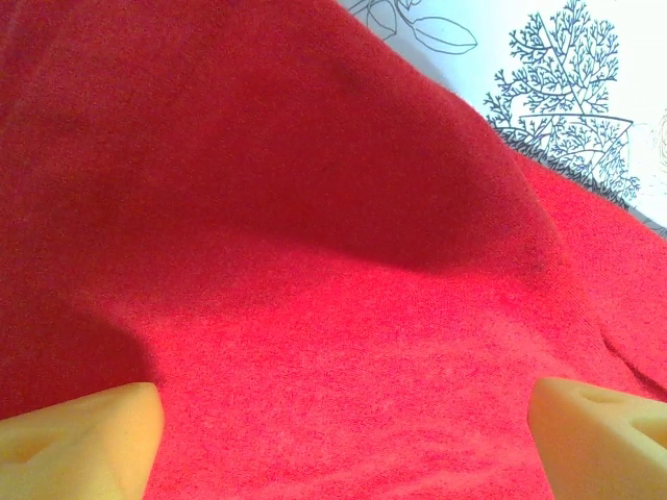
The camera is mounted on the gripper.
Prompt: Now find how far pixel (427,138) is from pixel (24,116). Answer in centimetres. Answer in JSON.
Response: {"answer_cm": 8.8}

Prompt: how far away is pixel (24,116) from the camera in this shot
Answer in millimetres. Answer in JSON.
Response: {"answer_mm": 80}

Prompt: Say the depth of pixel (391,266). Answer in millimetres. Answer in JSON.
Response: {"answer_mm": 116}

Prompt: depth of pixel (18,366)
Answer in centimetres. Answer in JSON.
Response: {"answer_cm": 9.1}

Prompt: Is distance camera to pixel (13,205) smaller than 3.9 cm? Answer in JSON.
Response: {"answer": false}

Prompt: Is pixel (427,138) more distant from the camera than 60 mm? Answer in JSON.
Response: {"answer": true}

